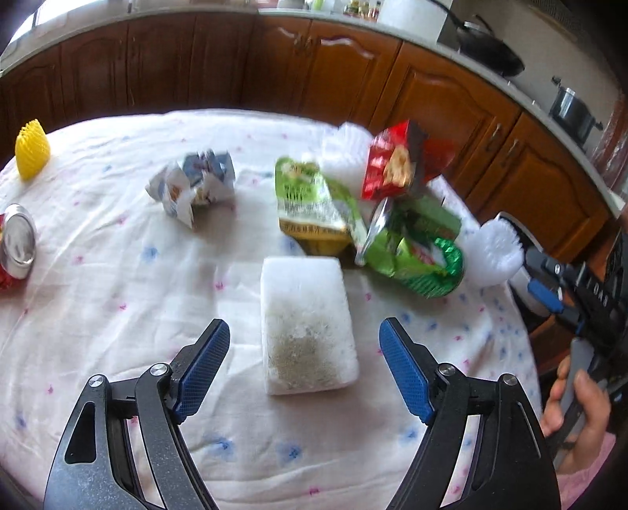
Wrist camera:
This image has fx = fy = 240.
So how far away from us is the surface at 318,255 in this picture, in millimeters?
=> The camera is 172 millimeters from the surface at 318,255.
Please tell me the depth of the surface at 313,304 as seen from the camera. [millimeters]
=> It's 131 millimeters away.
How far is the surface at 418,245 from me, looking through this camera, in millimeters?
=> About 181 millimeters from the camera.
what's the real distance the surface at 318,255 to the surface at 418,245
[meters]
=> ~0.084 meters
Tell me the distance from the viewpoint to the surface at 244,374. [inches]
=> The surface at 244,374 sits about 4.9 inches away.
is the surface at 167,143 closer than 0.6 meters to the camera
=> Yes
